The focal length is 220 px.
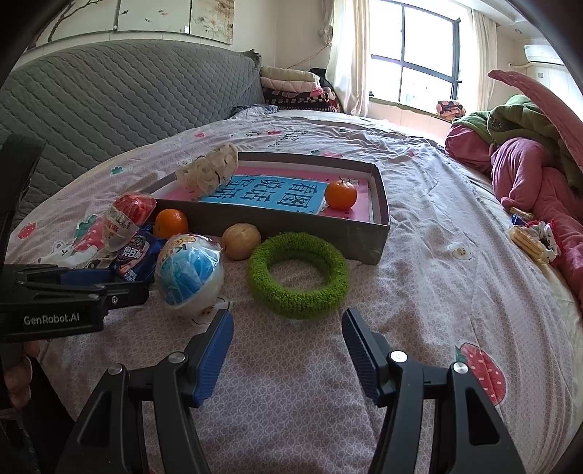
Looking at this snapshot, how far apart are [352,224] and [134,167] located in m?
0.556

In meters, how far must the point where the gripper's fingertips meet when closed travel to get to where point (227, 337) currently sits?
0.040

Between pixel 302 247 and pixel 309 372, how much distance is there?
3.71 inches

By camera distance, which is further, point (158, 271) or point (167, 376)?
point (158, 271)

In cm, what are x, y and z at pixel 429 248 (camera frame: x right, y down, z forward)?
(15.0, -0.7, 20.8)

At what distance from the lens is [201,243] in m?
0.137

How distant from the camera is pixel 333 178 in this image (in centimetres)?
34.5

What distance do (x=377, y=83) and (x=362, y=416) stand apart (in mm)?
3709

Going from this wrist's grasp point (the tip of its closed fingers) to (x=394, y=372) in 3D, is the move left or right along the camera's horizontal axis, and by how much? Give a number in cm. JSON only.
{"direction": "right", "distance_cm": 3.7}

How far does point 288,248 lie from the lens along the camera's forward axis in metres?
0.176

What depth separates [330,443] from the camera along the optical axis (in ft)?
0.273

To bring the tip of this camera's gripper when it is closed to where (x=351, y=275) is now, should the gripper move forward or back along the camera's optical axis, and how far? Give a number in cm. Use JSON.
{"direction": "forward", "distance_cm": 4.9}

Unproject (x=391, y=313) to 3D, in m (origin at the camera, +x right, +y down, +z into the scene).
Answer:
(0.072, 0.041, 0.142)

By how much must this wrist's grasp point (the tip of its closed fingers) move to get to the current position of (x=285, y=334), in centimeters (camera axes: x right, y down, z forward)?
(-0.4, 1.4, 0.9)

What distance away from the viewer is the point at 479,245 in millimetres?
220

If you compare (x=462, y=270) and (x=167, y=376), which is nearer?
(x=167, y=376)

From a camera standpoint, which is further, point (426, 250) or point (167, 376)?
point (426, 250)

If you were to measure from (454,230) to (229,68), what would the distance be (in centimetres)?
162.9

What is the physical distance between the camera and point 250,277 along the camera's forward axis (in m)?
0.152

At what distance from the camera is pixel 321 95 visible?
1578mm

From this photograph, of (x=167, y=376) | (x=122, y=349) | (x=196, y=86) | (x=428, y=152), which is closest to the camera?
(x=167, y=376)

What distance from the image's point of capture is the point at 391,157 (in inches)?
19.31

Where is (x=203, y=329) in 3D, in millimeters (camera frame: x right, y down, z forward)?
(-58, 50, 138)

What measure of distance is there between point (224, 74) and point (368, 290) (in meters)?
1.567

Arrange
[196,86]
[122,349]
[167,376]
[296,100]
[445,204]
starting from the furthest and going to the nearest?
[296,100] → [196,86] → [445,204] → [122,349] → [167,376]

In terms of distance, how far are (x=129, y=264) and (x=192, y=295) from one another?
3.88 inches

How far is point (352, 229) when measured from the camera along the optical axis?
0.175 meters
